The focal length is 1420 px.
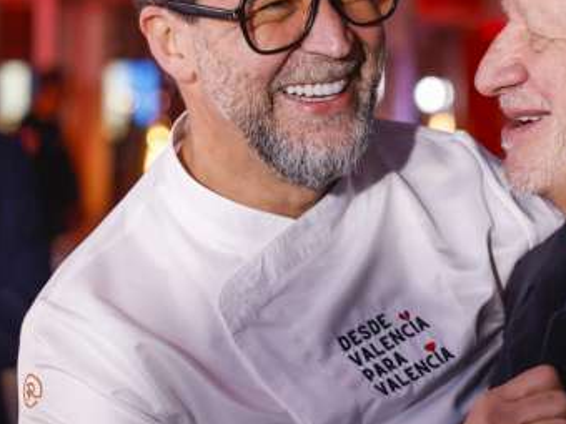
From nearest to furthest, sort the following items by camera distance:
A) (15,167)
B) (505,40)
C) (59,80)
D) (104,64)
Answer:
(505,40), (15,167), (59,80), (104,64)

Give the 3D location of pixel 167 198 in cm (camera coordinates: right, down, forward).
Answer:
(-17, -2, 203)

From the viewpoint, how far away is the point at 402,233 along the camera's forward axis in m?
2.10

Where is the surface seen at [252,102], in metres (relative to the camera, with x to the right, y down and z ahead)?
(-0.04, -0.15, 1.96)

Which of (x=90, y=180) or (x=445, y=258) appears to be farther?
(x=90, y=180)

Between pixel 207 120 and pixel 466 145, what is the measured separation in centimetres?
45

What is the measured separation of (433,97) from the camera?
15.5 meters

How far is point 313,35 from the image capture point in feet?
6.31

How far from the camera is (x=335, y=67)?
1944 millimetres

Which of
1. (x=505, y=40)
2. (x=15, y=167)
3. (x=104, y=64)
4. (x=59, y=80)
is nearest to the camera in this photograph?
(x=505, y=40)

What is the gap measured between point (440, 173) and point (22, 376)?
707 mm

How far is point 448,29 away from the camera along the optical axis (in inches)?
683

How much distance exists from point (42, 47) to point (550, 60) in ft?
40.9

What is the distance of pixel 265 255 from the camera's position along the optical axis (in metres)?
1.97

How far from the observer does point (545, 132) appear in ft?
5.63

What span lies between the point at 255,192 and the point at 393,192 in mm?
221

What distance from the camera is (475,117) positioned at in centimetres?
1514

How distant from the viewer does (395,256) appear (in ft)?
6.83

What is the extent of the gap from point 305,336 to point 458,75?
15.7 meters

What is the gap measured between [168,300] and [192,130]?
289 mm

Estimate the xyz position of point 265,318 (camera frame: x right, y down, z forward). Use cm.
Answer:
(-2, 15, 196)

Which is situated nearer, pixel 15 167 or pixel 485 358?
pixel 485 358
